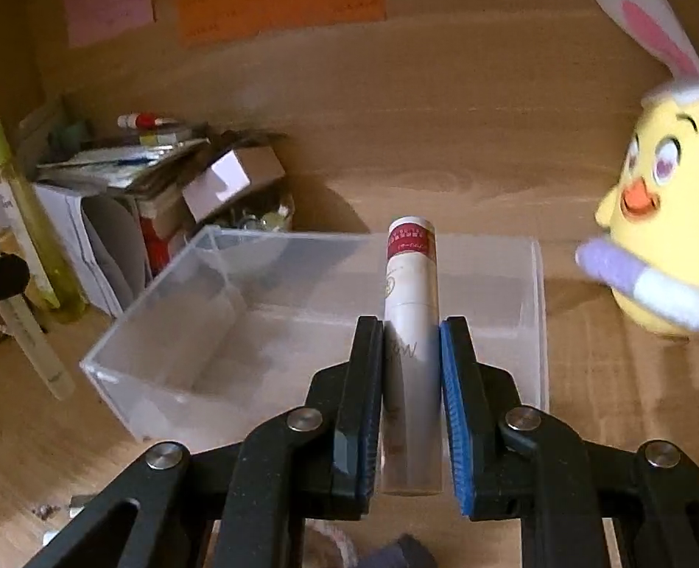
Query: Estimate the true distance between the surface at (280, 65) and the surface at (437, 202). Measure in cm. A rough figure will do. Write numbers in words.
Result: Nineteen centimetres
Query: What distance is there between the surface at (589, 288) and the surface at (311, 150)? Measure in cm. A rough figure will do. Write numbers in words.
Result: Twenty-eight centimetres
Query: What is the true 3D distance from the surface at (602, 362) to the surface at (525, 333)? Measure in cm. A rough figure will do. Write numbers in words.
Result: Six centimetres
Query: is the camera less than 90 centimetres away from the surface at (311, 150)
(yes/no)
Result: Yes
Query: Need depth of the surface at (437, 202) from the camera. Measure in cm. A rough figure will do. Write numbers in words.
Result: Forty-one centimetres
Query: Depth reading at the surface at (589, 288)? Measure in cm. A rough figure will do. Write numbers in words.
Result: Thirty-four centimetres
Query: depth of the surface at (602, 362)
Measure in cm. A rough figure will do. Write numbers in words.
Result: Twenty-eight centimetres
